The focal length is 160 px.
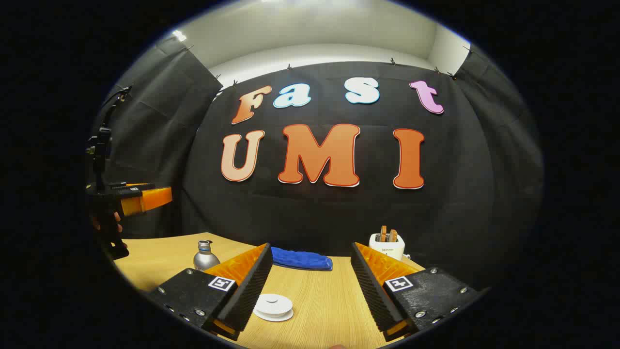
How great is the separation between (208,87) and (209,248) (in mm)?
1548

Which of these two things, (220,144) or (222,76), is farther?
(222,76)

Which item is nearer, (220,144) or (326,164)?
(326,164)

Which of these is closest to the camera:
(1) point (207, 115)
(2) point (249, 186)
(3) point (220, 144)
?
(2) point (249, 186)

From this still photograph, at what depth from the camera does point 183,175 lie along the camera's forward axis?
0.870 m

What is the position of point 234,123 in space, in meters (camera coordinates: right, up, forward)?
(-0.514, 0.413, 0.880)

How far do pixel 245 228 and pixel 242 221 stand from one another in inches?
1.81

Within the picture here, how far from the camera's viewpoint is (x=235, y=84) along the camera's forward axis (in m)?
1.009

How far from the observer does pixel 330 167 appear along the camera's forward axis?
2.143ft

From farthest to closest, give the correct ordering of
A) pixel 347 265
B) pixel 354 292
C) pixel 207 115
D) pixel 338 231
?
1. pixel 207 115
2. pixel 338 231
3. pixel 347 265
4. pixel 354 292

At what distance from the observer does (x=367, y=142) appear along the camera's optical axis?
2.009 feet

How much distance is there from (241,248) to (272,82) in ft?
3.877

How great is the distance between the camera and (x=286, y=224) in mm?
682

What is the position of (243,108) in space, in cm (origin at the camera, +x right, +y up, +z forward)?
(-46.5, 54.8, 89.1)

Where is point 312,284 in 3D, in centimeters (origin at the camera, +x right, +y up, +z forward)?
(0.4, -38.5, 38.5)

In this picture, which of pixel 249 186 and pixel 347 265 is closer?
pixel 347 265

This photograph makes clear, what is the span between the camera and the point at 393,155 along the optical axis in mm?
568

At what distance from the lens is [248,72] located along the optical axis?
1.039m

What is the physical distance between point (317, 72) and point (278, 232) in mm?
1094

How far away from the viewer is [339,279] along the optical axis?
0.415 metres

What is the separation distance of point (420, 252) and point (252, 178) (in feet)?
2.999

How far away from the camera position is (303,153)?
698 millimetres

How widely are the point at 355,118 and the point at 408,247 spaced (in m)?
0.712
